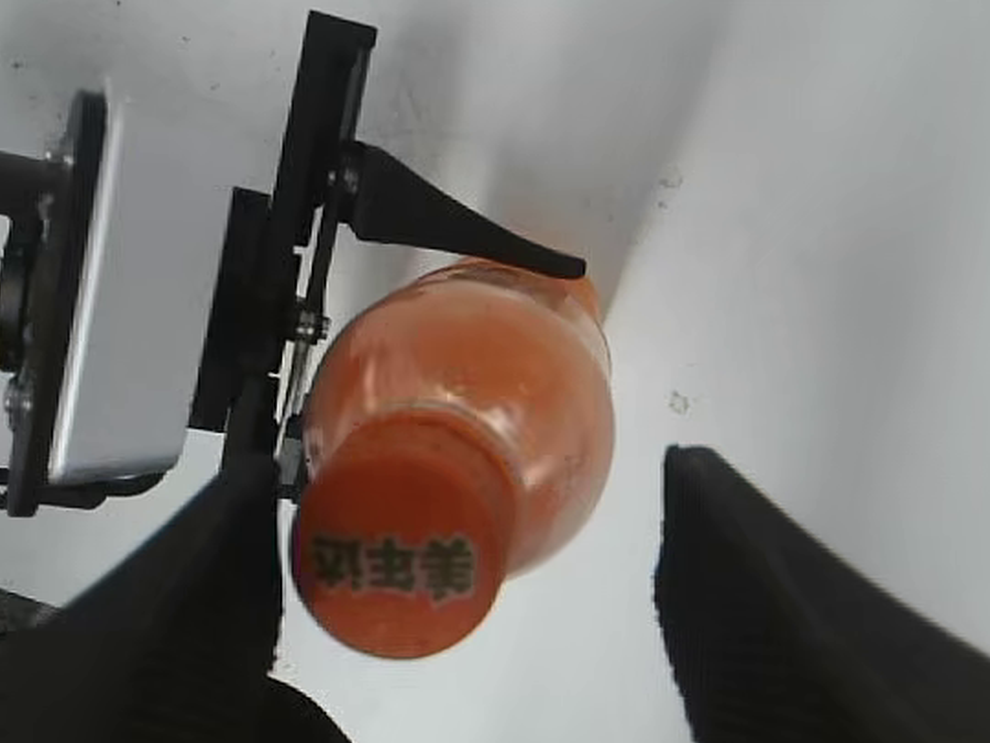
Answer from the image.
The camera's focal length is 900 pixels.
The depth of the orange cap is 12 centimeters.
